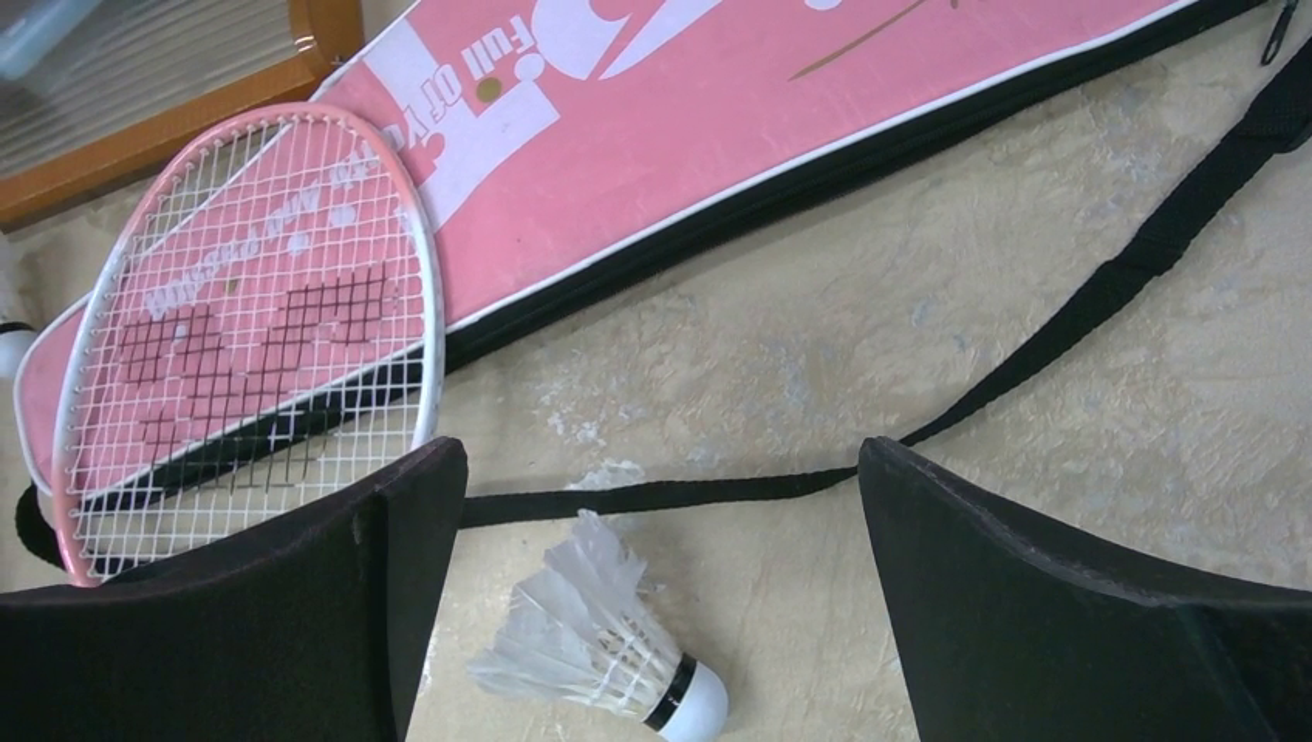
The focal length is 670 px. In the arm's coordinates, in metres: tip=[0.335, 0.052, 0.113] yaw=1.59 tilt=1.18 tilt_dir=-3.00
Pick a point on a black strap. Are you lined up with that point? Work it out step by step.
Black strap: pixel (1272, 130)
Spot straight below the gripper: (743, 493)
Gap right in the picture ≈ 0.181 m
Gap up in the picture ≈ 0.114 m
Picture right, in the arm's axes = (cos(yaw), sin(yaw)) = (cos(1.59), sin(1.59)) = (-0.019, 1.000)
Picture up, in the arm's axes = (-sin(yaw), cos(yaw)) = (-1.000, -0.019)
Move = gap right * picture right + gap up * picture up = 0.181 * (-0.019, 1.000) + 0.114 * (-1.000, -0.019) = (-0.117, 0.179) m
Goal = tip + move = (0.335, 0.052) + (-0.117, 0.179) = (0.218, 0.231) m
Length of the move = sqrt((-0.117)^2 + 0.179^2) = 0.214 m
Lined up (within 0.02 m)? 0.214 >= 0.02, so no
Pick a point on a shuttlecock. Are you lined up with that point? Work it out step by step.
Shuttlecock: pixel (585, 650)
Spot straight below the gripper: (743, 493)
Gap right in the picture ≈ -0.042 m
Gap up in the picture ≈ -0.050 m
Picture right, in the arm's axes = (cos(yaw), sin(yaw)) = (cos(1.59), sin(1.59)) = (-0.019, 1.000)
Picture up, in the arm's axes = (-sin(yaw), cos(yaw)) = (-1.000, -0.019)
Move = gap right * picture right + gap up * picture up = -0.042 * (-0.019, 1.000) + (-0.050) * (-1.000, -0.019) = (0.051, -0.041) m
Goal = tip + move = (0.335, 0.052) + (0.051, -0.041) = (0.386, 0.011) m
Length of the move = sqrt(0.051^2 + (-0.041)^2) = 0.065 m
Lined up (within 0.02 m)? 0.065 >= 0.02, so no
